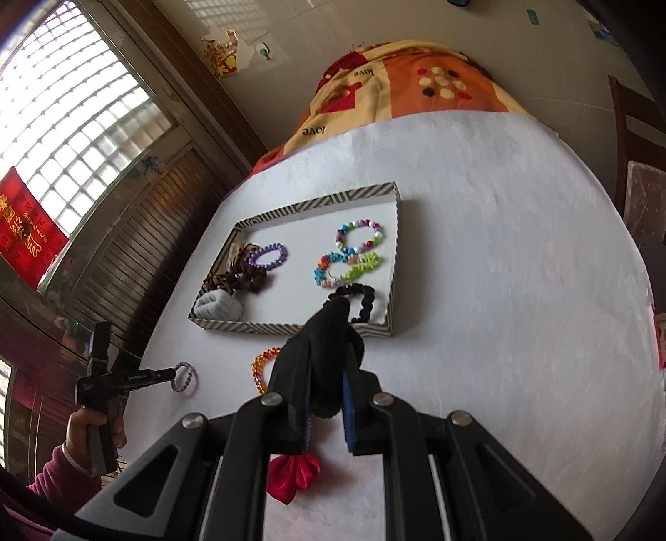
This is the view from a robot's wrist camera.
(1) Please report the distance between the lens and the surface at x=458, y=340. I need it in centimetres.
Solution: Roughly 22.1 cm from the viewpoint.
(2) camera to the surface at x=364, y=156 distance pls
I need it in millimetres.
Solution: 412 mm.
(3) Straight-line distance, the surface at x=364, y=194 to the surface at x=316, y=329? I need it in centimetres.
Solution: 31.7 cm or so.
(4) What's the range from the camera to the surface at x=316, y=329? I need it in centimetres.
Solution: Its depth is about 11.3 cm.
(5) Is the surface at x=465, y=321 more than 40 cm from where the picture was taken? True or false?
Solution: false
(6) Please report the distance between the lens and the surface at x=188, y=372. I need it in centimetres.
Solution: It's 36.6 cm away.
